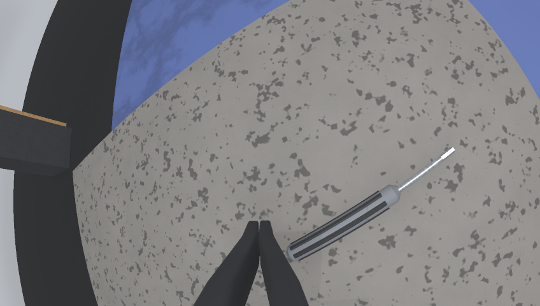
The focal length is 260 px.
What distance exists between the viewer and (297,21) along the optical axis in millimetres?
188

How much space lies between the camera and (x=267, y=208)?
0.570 feet

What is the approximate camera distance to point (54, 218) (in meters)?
1.53

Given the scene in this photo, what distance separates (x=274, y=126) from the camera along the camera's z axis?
0.595 ft

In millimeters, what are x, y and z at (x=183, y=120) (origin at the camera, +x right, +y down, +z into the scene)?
(-77, -29, 219)

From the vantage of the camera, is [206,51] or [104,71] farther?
[104,71]

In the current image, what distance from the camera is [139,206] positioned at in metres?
0.23

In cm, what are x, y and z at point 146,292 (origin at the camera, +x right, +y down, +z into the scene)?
(-12.4, 14.0, 21.0)

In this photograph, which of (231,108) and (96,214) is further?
(96,214)

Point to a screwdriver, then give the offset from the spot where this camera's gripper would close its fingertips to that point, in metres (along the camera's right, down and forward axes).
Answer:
(356, 215), offset (0.056, -0.020, -0.028)

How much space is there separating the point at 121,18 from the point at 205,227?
78.05 inches

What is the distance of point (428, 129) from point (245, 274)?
135 millimetres

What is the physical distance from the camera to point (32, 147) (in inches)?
47.34

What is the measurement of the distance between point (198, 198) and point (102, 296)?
21.6 centimetres

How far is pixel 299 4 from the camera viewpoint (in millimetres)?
190

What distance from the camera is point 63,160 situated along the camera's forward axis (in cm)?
142.5

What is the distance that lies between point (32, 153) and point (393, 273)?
77.63 inches

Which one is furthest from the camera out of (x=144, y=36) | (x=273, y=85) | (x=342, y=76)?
(x=144, y=36)
